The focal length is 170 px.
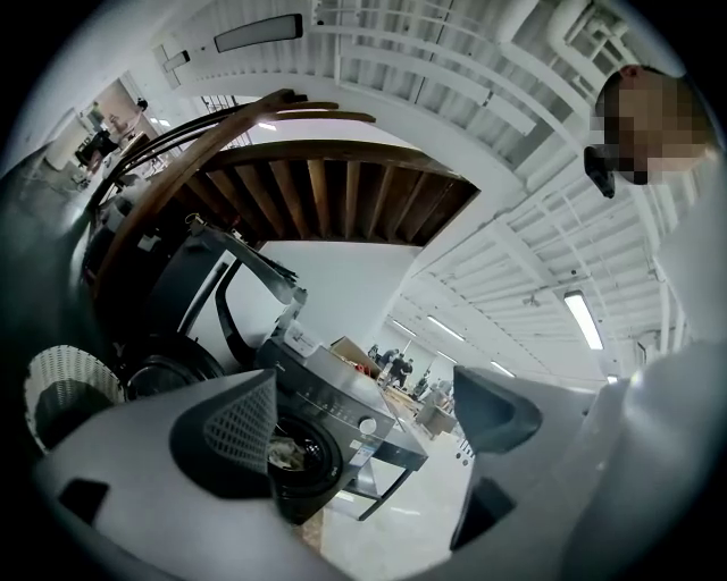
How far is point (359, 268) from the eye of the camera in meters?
2.12

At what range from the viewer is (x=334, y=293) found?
80.04 inches

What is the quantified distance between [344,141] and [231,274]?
43.21 inches

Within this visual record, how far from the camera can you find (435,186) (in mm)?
1267

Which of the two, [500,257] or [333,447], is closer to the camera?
[333,447]

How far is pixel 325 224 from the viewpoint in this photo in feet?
5.84

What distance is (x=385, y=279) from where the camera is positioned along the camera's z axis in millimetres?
2175

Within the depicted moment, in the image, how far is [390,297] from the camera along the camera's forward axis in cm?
215.6

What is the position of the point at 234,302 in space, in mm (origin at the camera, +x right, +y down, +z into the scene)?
(-616, 58, 689)

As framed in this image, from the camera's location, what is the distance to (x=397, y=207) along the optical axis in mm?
1544

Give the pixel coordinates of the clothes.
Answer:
(286, 453)

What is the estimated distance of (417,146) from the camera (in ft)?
3.31

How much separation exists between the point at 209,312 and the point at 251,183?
108.9cm

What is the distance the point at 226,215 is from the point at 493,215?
242.1 centimetres

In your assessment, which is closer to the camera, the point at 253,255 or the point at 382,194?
the point at 253,255

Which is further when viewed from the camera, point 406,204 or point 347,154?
point 406,204

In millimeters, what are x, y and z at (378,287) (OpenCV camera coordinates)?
(161, -30, 2146)

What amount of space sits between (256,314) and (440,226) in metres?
1.93
